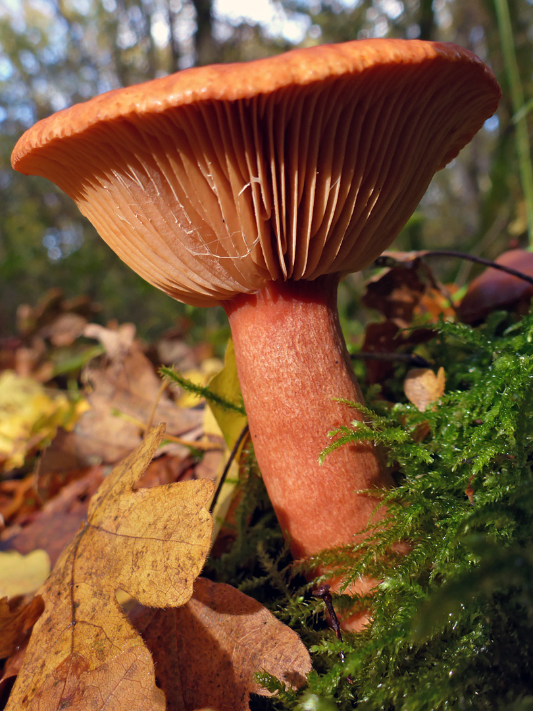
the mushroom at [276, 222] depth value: 68 millimeters
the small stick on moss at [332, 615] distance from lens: 65 millimeters
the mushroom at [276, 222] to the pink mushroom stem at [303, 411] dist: 26 millimeters
